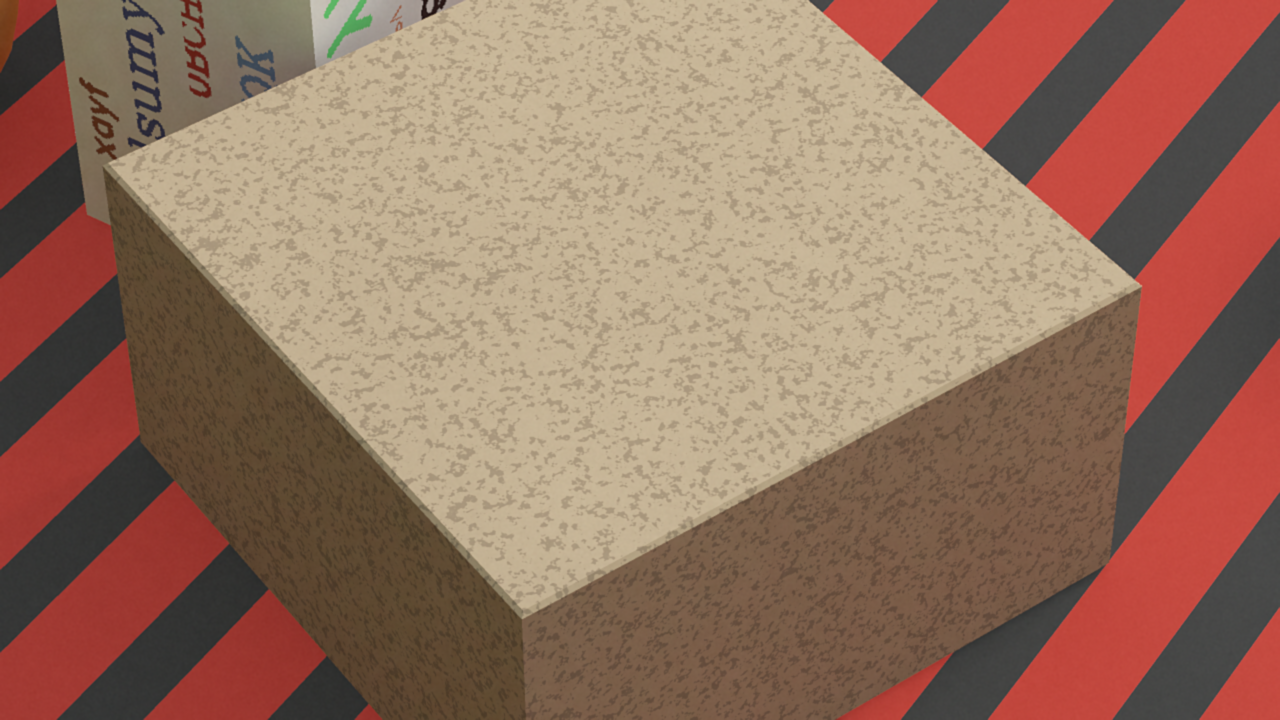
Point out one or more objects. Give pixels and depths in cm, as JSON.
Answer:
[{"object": "box", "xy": [623, 363], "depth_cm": 65.0}]

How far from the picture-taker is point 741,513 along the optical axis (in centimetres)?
63.1

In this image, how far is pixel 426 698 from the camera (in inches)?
26.16

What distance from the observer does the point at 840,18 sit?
824 millimetres

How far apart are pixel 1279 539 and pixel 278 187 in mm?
195

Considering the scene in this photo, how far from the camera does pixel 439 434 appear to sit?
2.096 feet

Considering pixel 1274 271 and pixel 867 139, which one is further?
pixel 1274 271

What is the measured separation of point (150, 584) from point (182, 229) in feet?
0.245

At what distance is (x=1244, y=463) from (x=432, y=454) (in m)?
0.176

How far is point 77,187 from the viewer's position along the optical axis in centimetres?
78.8

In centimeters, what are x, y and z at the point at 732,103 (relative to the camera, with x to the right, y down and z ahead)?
(1.6, -4.6, 69.6)

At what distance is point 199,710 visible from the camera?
0.691 m

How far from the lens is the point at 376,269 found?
0.667 meters

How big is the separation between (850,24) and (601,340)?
18.8cm

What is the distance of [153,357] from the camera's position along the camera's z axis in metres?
0.709

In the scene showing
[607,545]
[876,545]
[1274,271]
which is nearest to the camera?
[607,545]

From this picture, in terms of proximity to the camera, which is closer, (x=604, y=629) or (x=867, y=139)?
(x=604, y=629)

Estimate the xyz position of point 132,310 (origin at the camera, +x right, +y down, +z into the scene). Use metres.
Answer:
(-0.092, -0.009, 0.707)
